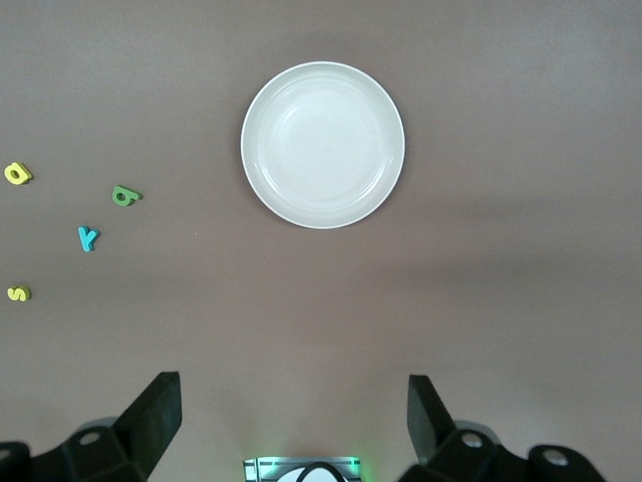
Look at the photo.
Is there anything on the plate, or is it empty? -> The plate is empty.
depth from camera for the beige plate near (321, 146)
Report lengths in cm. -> 48.8 cm.
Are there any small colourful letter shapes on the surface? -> Yes, on the left side.
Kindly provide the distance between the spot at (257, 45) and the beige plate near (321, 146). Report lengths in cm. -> 13.9 cm.
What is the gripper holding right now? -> Nothing.
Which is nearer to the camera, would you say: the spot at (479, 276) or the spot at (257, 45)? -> The spot at (257, 45).
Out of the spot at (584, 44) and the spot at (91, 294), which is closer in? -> The spot at (584, 44).
